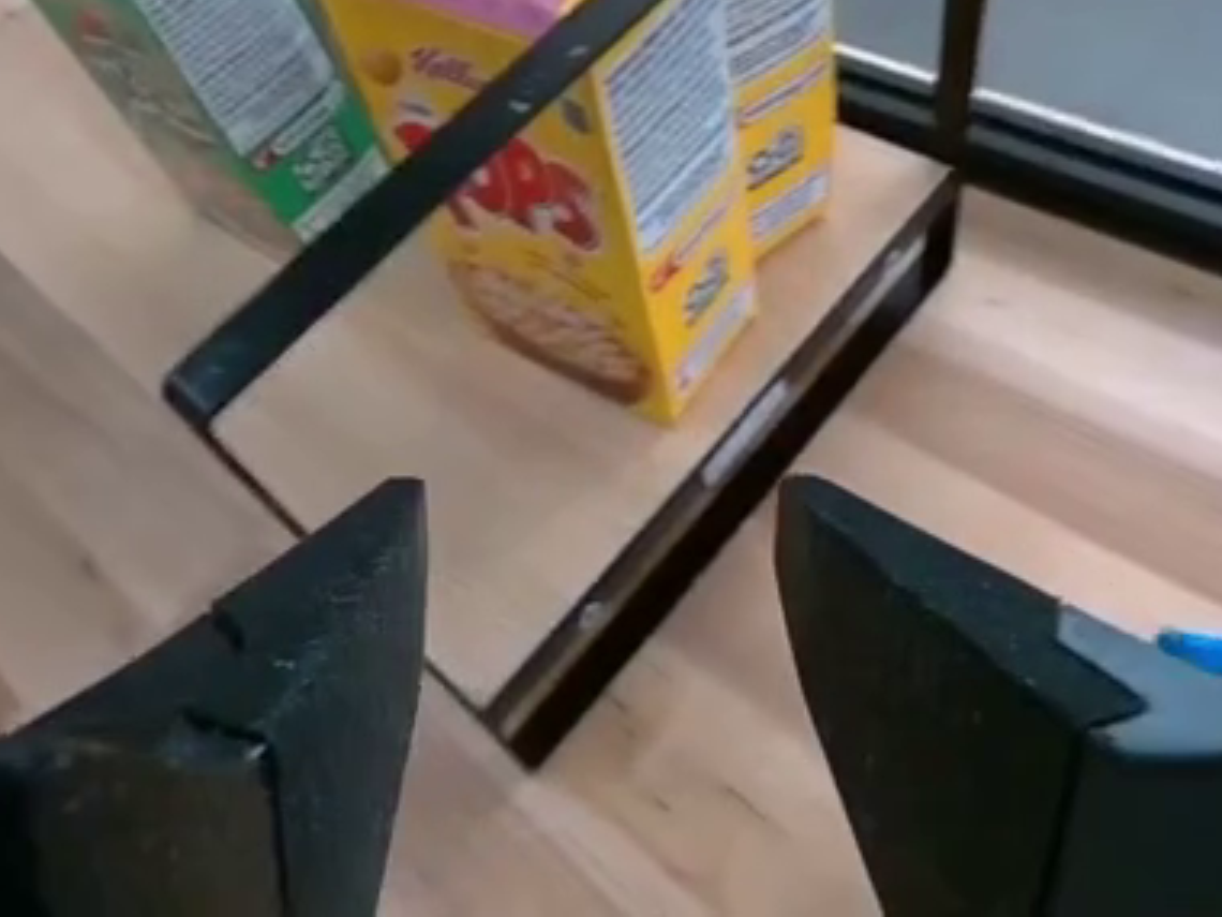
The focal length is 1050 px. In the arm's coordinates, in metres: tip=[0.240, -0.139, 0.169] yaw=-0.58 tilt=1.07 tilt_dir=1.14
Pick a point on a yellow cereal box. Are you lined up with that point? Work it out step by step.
Yellow cereal box: pixel (593, 226)
Where the gripper would land if it went straight down: (763, 892)
Gap right in the picture ≈ -0.009 m
Gap up in the picture ≈ 0.100 m
Picture right, in the arm's axes = (cos(yaw), sin(yaw)) = (cos(-0.58), sin(-0.58)) = (0.836, -0.548)
Picture up, in the arm's axes = (-sin(yaw), cos(yaw)) = (0.548, 0.836)
Move = gap right × picture right + gap up × picture up = -0.009 × (0.836, -0.548) + 0.100 × (0.548, 0.836) = (0.047, 0.089) m
Target = tip + move = (0.240, -0.139) + (0.047, 0.089) = (0.287, -0.050) m
Length of the move = √(0.047² + 0.089²) = 0.101 m
Lined up (within 0.02 m)? 0.101 ≥ 0.02, so no
